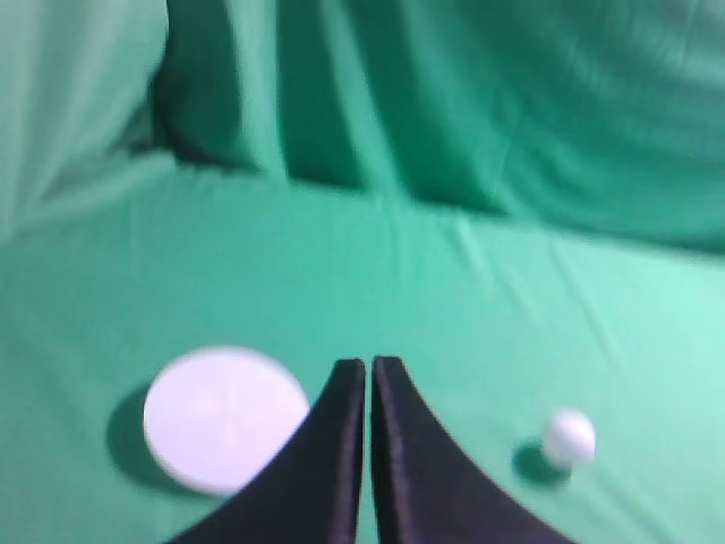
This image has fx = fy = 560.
(1) Would it be wrong to say the gripper is to the left of the white dimpled ball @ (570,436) in the wrist camera image?
Solution: no
(2) If you read the photo like a line of English text, does the white dimpled ball come before or after the middle?
Solution: after
